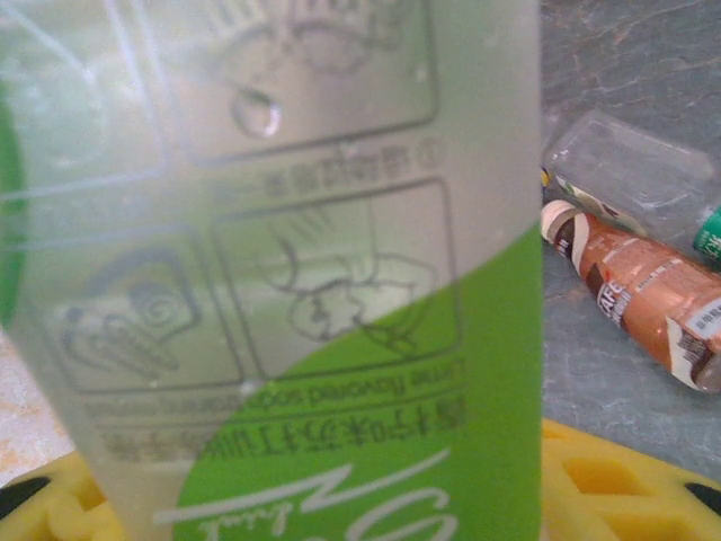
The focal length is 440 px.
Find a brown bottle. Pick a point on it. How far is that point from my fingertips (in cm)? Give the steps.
Where the fingertips would meet: at (366, 432), depth ~ 9.3 cm
Brown bottle: at (659, 295), depth ~ 25.0 cm
Ahead = object depth - fingertip depth = 25.0 - 9.3 = 15.7 cm
Right of the fingertips ~ 16.8 cm
Down from the fingertips ~ -1.9 cm
Distance = sqrt(ahead**2 + right**2 + down**2) = sqrt(15.7**2 + 16.8**2 + (-1.9)**2) = 23.1 cm
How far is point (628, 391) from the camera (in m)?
0.290
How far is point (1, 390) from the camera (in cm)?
59.3
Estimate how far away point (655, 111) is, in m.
0.360
